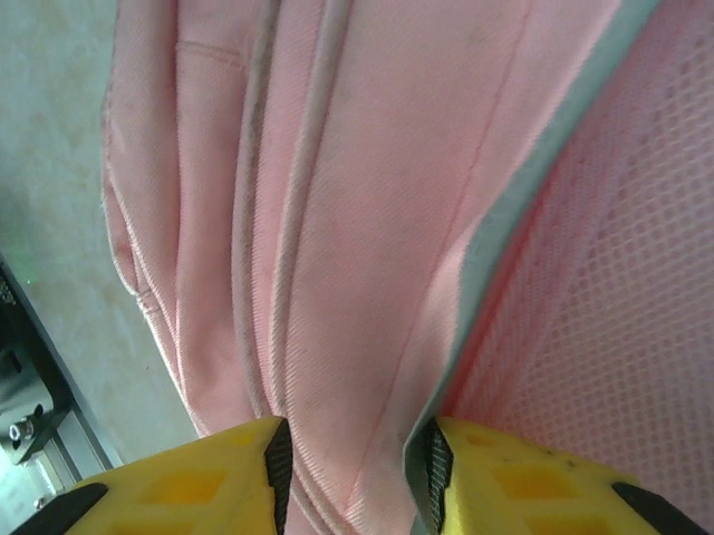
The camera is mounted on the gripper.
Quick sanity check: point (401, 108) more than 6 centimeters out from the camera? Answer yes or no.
yes
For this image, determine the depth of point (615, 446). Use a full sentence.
In camera coordinates, point (615, 446) has a depth of 8.2 centimeters.
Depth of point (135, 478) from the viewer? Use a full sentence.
From the viewpoint of this photo, point (135, 478) is 6.6 centimeters away.
